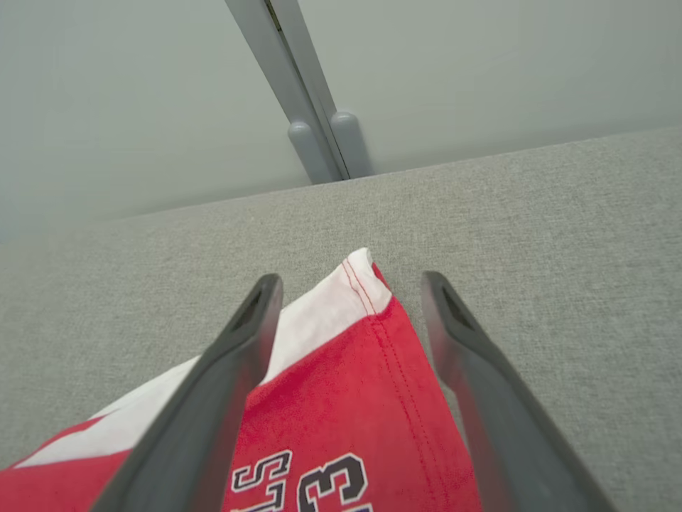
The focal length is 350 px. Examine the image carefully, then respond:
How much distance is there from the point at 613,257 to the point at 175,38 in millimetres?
508

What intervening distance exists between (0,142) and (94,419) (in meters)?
0.716

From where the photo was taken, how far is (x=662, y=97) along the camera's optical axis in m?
0.430

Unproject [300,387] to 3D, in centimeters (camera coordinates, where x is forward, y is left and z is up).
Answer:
(17.4, 2.0, -6.5)

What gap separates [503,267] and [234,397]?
165mm

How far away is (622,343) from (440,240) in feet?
0.332

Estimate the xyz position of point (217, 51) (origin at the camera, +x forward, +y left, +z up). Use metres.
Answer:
(0.441, 0.157, 0.260)

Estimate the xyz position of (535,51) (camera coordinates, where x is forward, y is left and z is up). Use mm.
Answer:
(405, -228, 239)

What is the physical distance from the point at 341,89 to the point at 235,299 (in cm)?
36.4

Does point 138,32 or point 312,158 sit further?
point 312,158

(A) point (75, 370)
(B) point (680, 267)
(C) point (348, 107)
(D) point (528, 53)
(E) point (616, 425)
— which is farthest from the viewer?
(C) point (348, 107)

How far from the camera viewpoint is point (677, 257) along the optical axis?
0.569 feet

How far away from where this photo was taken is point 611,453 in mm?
137

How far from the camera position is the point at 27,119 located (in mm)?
564

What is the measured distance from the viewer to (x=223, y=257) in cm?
24.9

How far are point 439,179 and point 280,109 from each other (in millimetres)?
345

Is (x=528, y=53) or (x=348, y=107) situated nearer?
(x=528, y=53)

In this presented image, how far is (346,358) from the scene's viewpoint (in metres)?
0.177

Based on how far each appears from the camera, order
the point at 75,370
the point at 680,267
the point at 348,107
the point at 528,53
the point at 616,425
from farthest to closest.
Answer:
1. the point at 348,107
2. the point at 528,53
3. the point at 75,370
4. the point at 680,267
5. the point at 616,425

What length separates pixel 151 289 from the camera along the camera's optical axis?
0.247 metres

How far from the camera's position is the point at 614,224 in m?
0.193

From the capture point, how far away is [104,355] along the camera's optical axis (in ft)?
0.730
